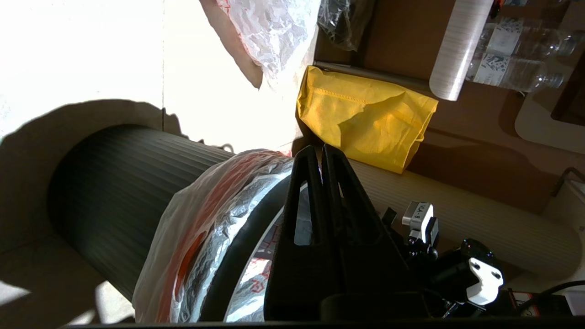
closest between the spot at pixel x=110, y=221 and the yellow tote bag at x=366, y=119: The spot at pixel x=110, y=221
depth of the spot at pixel x=478, y=211: 75 centimeters
viewer distance to the spot at pixel x=287, y=124: 83 centimeters
measured depth of the spot at pixel x=539, y=283: 71 centimeters
